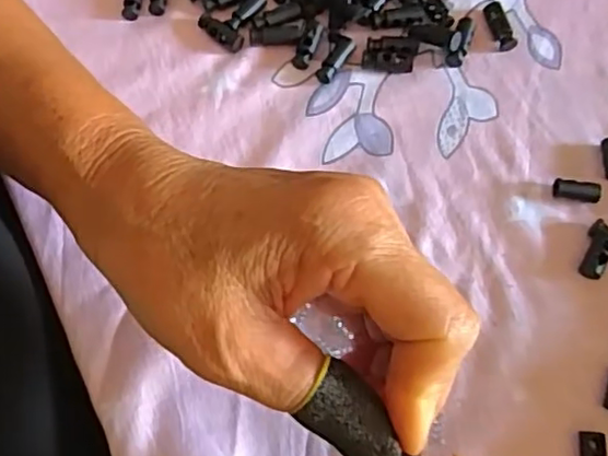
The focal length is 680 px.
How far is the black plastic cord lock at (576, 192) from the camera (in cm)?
30.0
